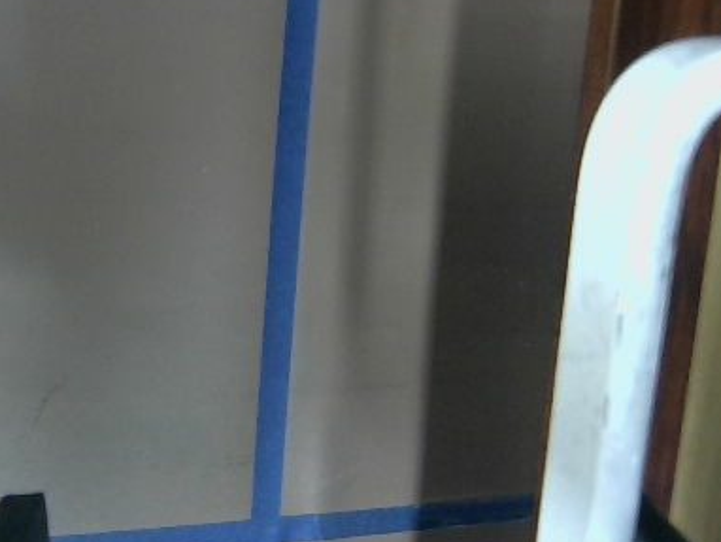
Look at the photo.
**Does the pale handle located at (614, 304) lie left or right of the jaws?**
right

